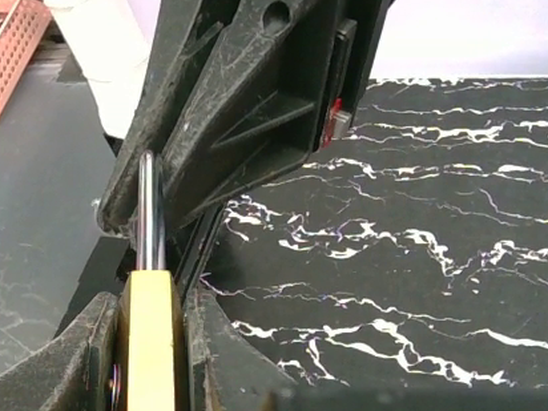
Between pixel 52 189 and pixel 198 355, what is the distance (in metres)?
0.675

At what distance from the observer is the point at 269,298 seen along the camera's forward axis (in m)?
0.558

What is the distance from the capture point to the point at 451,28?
0.748 metres

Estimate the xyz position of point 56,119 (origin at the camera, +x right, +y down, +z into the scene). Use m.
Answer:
(-0.320, -0.128, 0.817)

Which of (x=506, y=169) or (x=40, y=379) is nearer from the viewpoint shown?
(x=40, y=379)

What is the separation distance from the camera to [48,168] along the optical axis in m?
0.742

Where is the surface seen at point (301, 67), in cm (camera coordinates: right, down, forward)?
(0.8, -4.7, 20.2)

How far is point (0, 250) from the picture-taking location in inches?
25.71

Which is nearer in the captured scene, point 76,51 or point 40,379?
point 40,379

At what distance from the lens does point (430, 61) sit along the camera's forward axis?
0.763 metres

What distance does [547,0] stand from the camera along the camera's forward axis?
0.699 meters

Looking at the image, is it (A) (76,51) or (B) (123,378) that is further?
(A) (76,51)

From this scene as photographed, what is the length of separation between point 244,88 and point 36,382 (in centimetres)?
11.8

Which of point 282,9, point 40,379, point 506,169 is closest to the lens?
point 40,379

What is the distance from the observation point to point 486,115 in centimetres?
68.5

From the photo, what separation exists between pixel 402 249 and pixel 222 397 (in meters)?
0.517

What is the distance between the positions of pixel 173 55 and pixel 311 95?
0.052 meters

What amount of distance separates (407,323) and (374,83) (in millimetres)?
343

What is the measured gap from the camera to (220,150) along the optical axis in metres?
0.190

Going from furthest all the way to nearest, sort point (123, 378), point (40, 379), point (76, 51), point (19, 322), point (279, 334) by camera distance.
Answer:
point (19, 322), point (279, 334), point (76, 51), point (123, 378), point (40, 379)

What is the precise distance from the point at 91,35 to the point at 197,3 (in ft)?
1.041

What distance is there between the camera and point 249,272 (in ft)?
1.912

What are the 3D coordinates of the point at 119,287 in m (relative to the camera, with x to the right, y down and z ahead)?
(-0.164, 0.087, 0.590)
